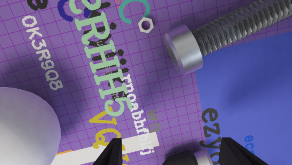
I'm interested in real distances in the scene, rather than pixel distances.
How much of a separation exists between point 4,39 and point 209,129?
173 millimetres

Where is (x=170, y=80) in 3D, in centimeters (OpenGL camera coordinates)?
(1.9, 0.1, -14.0)

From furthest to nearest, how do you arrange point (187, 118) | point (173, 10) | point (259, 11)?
point (187, 118)
point (173, 10)
point (259, 11)

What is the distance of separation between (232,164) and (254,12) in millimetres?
89

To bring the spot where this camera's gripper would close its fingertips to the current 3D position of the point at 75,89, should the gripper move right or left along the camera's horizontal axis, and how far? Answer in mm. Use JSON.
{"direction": "left", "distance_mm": 71}

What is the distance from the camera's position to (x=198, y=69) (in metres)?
0.14

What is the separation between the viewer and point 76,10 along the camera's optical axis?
0.12 m

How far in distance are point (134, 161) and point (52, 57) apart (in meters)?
0.11

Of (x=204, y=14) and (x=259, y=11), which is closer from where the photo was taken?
(x=259, y=11)

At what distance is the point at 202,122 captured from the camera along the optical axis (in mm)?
153

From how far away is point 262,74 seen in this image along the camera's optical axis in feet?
0.47

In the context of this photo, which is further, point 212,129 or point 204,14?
point 212,129

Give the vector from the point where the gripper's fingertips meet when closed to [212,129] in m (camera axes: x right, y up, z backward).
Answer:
(0.042, 0.001, -0.045)

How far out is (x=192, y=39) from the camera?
0.10 metres

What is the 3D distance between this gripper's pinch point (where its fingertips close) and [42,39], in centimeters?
11.6

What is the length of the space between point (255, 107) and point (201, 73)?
0.06 meters

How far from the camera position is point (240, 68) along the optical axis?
14.1 cm

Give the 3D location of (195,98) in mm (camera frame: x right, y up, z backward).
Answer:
(40, -13, -146)

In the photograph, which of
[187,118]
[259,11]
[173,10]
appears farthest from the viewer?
[187,118]

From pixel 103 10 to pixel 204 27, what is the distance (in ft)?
0.23

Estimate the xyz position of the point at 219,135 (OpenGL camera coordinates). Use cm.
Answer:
(6.5, -4.7, -15.8)

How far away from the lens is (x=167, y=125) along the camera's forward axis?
5.98 inches

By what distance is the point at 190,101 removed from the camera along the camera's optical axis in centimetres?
14.7

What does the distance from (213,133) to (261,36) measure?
8.7 cm

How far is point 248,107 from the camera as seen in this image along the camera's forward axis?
0.15 m
